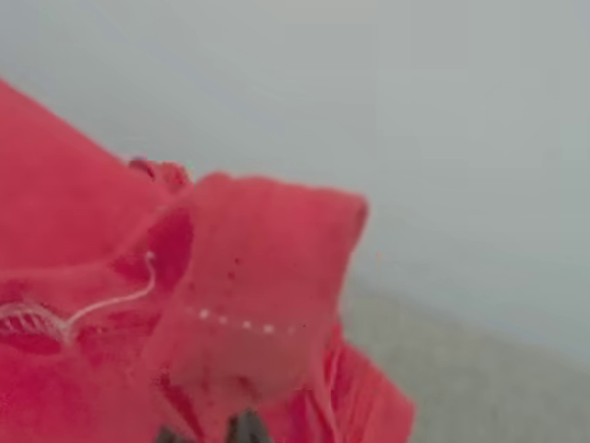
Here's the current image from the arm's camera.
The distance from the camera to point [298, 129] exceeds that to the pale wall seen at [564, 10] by 0.061 m.
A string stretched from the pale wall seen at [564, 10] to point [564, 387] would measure 0.159 m.
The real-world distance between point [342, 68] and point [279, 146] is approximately 0.059 m.
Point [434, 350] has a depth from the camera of 0.267 m.
